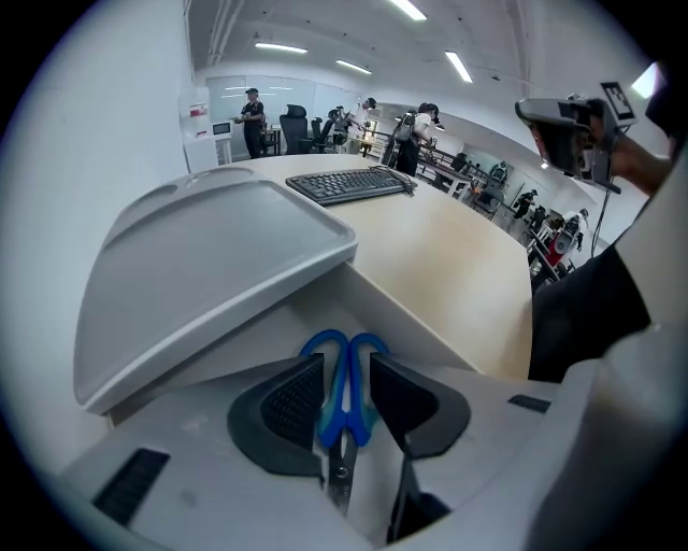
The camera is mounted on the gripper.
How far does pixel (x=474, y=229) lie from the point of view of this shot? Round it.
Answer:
15 inches, roughly.
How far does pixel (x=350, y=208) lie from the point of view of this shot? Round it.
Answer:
12 inches, roughly.
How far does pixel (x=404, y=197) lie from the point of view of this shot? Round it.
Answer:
16 inches, roughly.
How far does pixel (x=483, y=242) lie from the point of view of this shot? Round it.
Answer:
13 inches, roughly.
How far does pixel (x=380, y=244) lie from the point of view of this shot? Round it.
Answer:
9 inches, roughly.
